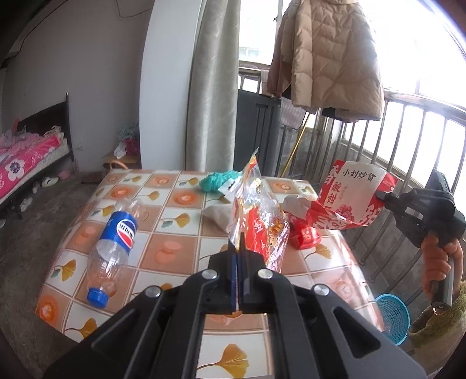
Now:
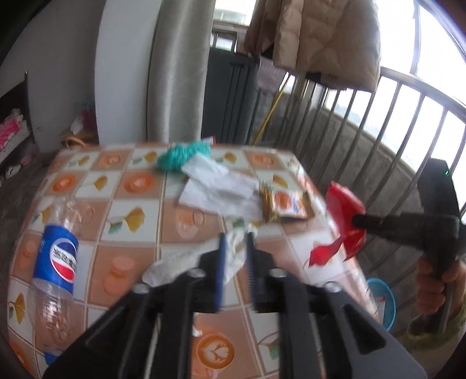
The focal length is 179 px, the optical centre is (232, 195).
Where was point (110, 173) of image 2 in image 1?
[161, 190]
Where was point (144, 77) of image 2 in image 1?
[183, 115]
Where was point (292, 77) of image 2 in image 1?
[311, 114]
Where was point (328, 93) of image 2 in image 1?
[345, 126]
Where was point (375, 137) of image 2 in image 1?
[387, 161]
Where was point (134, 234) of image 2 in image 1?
[181, 229]
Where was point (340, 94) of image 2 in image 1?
[355, 126]
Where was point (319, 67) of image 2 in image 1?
[330, 104]
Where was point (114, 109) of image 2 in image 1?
[156, 141]
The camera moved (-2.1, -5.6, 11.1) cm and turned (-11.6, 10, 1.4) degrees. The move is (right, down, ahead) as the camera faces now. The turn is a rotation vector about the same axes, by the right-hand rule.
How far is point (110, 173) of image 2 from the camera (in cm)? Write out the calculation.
Match in image 1: (161, 190)
Lens distortion: too large to triangulate
Depth by eye ≈ 32.3 cm
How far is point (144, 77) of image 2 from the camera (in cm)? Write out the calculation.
Match in image 1: (183, 115)
Lens distortion: too large to triangulate
Depth by eye ≈ 59.5 cm
